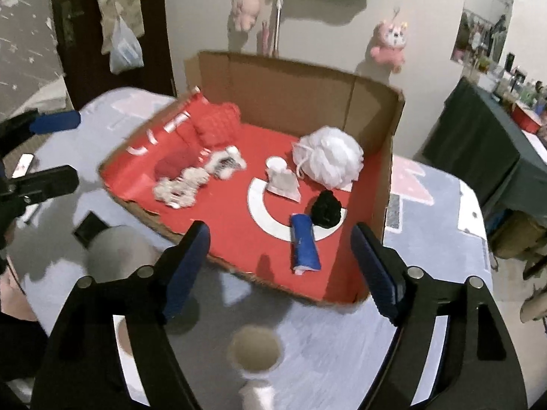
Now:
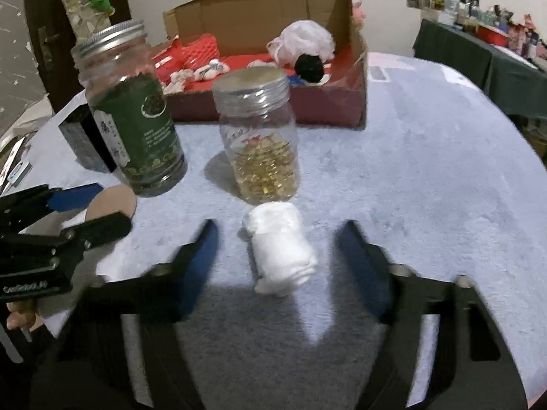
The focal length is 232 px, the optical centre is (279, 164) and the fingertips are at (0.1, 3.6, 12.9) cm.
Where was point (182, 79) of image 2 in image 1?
[195, 186]
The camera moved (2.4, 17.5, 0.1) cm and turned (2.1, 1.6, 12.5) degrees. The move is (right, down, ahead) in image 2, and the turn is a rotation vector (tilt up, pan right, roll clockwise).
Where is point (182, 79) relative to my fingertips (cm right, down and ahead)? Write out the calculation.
Match in image 1: (195, 186)
Lens distortion: too large to triangulate
Estimated depth ≈ 28.1 cm
Right of the camera ≈ -13.1 cm
Down from the camera ≈ -11.6 cm
Offset = (right, down, depth) − fingertips = (-13.1, -11.6, 28.1) − (0.1, 3.6, 12.9) = (-13.2, -15.2, 15.2) cm
Between the fingers? no
